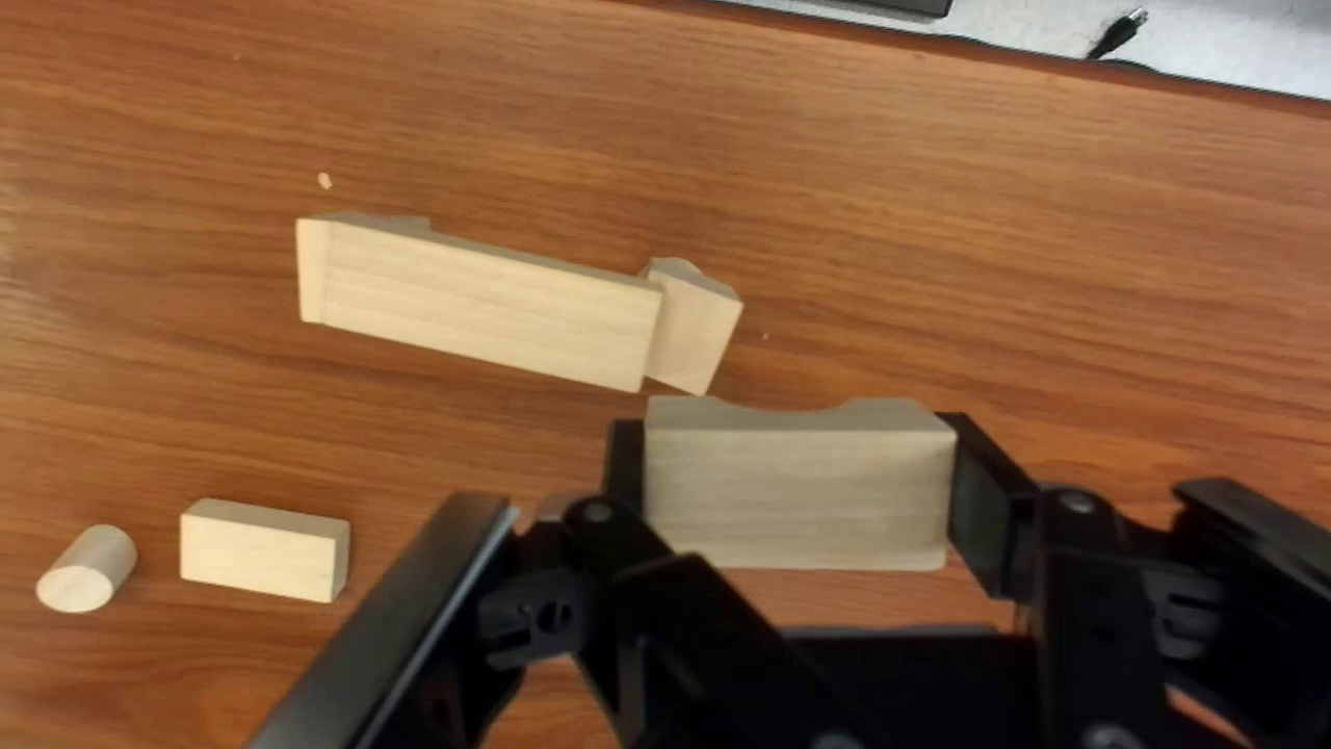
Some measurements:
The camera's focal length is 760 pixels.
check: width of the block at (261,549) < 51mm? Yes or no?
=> Yes
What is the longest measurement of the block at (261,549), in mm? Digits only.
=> 69
